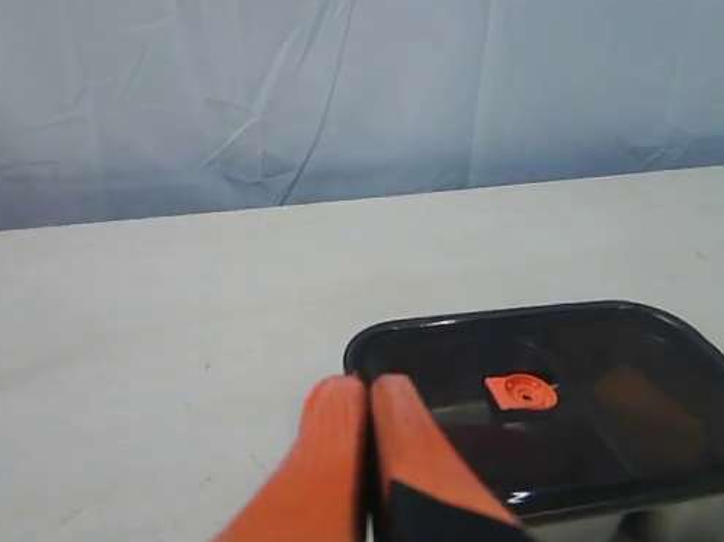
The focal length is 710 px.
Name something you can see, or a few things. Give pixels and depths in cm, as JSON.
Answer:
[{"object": "lid", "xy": [666, 362], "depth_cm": 44.9}]

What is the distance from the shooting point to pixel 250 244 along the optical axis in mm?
648

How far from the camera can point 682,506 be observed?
35.6cm

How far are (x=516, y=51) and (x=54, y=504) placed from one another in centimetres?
61.4

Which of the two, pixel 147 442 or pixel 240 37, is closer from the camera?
pixel 147 442

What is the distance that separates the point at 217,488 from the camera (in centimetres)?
41.0

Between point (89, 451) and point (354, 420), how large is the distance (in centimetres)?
37.7

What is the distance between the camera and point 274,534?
0.074m

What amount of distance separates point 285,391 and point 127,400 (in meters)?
0.102

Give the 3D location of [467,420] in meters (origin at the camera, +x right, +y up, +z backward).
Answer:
(0.054, -0.076, -0.370)

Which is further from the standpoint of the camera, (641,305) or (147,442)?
(641,305)

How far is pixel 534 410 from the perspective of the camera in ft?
1.237

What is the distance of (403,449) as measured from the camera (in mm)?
92

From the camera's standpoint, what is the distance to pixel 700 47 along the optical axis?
82.0 centimetres

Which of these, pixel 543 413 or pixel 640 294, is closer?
pixel 543 413

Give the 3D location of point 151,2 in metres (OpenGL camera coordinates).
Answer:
(-0.191, 0.244, -0.644)

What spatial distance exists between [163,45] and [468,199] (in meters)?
0.339

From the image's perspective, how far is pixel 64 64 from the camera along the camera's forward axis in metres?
0.653
